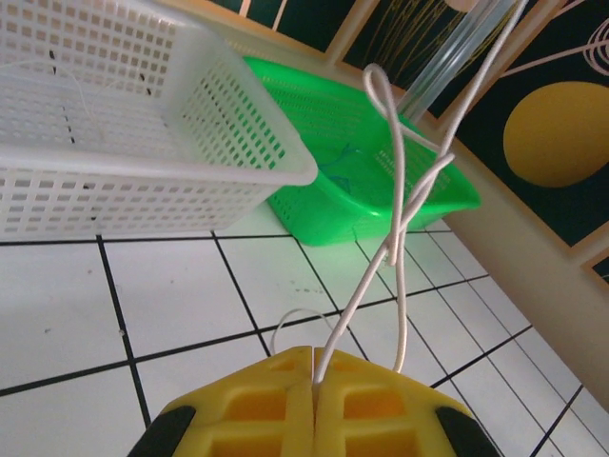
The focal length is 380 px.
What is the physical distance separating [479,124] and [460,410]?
772 mm

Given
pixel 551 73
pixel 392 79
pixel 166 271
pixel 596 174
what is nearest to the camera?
pixel 166 271

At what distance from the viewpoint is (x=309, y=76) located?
1.713 ft

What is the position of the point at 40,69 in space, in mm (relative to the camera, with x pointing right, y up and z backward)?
(-253, 155, -359)

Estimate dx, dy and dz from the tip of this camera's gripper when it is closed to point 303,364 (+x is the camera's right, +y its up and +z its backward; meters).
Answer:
(-0.001, 0.006, 0.013)

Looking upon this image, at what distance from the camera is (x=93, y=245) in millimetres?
280

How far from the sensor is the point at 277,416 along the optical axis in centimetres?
7.1

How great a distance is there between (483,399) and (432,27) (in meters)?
0.628

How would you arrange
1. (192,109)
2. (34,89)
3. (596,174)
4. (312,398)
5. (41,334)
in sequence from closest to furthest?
(312,398), (41,334), (34,89), (192,109), (596,174)

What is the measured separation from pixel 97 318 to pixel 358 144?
0.541 metres

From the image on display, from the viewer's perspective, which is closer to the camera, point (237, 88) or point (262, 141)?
point (262, 141)

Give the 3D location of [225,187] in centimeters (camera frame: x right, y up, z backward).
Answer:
(-5.6, 3.2, -27.3)

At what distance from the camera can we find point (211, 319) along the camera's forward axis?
0.955ft

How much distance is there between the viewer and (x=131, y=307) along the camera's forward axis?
0.263m

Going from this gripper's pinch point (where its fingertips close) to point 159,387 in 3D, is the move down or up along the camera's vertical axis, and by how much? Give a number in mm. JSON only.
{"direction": "down", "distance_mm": 65}

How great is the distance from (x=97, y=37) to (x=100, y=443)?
1.184 ft

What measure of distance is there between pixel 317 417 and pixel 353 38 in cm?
67.0

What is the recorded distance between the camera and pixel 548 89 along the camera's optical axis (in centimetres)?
64.1

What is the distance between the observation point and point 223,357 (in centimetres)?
27.4

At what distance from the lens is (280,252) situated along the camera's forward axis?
390 mm

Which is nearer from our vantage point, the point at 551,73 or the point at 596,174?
the point at 596,174

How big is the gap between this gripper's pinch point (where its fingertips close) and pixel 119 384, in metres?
0.182

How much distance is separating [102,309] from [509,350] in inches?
19.61

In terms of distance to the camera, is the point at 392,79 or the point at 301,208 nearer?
the point at 301,208

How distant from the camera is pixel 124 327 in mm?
250

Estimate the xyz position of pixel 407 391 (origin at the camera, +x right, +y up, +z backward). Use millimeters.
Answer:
(20, -30, -70)

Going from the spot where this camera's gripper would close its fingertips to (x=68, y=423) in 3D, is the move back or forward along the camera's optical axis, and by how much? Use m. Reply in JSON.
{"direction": "forward", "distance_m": 0.105}
